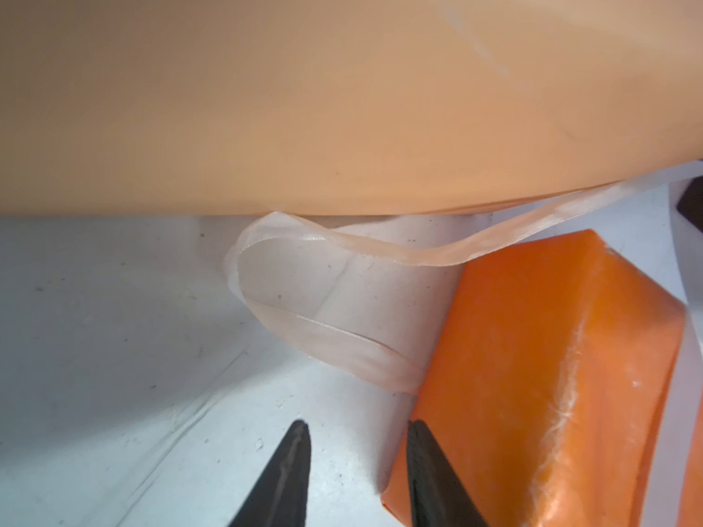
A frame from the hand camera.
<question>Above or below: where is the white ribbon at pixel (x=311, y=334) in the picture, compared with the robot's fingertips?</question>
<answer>above</answer>
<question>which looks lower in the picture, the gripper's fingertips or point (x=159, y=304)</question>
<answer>the gripper's fingertips</answer>
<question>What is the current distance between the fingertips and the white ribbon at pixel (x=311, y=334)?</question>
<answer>2.6 inches</answer>
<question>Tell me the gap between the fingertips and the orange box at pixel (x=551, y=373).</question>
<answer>2.7 inches</answer>
